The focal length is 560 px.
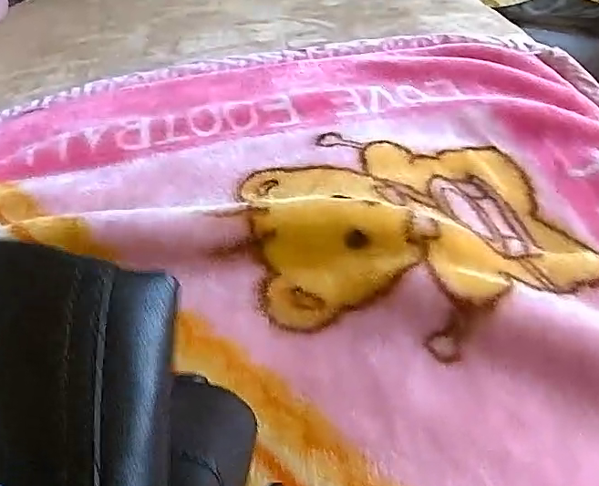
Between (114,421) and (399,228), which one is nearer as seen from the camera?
(114,421)

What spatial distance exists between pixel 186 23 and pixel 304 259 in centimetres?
60.1

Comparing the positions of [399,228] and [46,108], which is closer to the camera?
[399,228]

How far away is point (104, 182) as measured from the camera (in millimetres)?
383

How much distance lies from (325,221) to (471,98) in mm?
234

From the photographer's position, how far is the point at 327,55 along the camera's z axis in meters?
0.559

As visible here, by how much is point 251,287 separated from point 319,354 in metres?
0.056

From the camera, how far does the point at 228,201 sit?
1.145 ft

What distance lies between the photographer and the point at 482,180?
0.371 metres

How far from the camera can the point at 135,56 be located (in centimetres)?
66.8

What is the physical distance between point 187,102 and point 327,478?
373 mm

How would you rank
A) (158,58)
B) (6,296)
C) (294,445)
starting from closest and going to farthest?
(6,296), (294,445), (158,58)

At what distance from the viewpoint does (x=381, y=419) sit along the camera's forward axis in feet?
0.728

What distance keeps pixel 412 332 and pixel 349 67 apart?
13.38 inches

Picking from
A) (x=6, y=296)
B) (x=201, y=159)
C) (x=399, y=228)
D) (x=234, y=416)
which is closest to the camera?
(x=6, y=296)

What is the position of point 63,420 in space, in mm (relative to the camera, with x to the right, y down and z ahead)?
(-50, 38, 107)

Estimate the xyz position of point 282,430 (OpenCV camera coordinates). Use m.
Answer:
(-0.005, 0.076, 0.223)

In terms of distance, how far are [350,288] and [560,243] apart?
0.144 metres

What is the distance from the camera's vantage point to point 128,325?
121mm

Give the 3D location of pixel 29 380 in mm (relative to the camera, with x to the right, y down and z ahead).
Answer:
(-61, 31, 114)

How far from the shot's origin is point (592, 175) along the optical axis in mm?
366

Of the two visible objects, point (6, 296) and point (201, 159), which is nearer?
point (6, 296)

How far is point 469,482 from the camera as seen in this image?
0.196 meters
